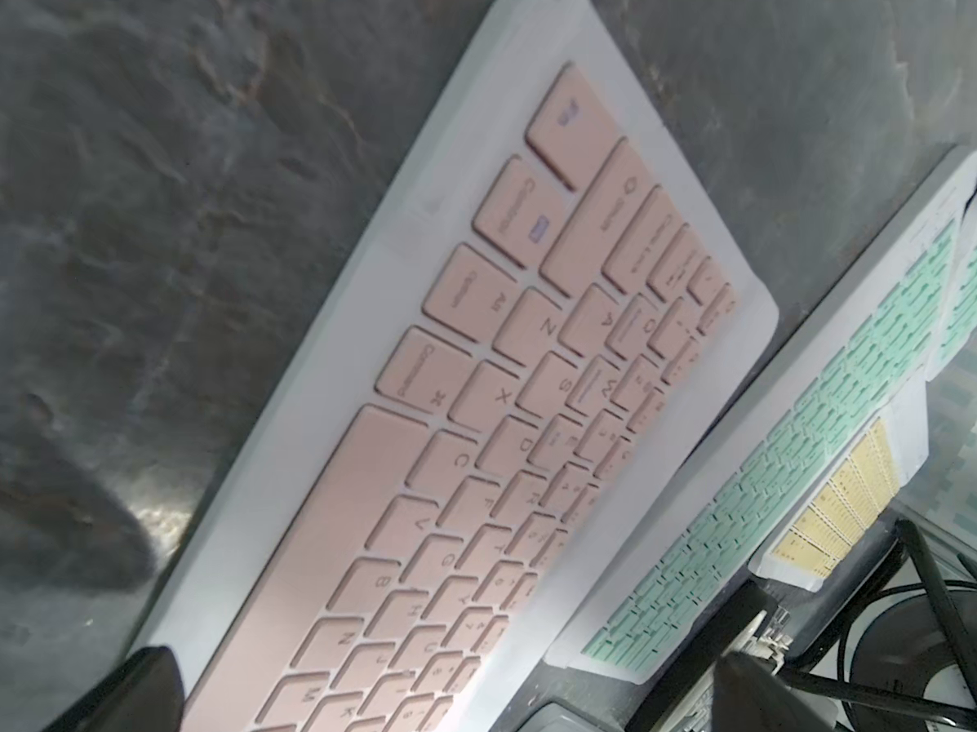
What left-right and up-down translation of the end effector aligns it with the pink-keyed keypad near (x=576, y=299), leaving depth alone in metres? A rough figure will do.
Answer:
Right 0.03 meters and up 0.05 meters
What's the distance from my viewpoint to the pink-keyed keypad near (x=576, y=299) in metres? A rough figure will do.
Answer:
0.12 meters
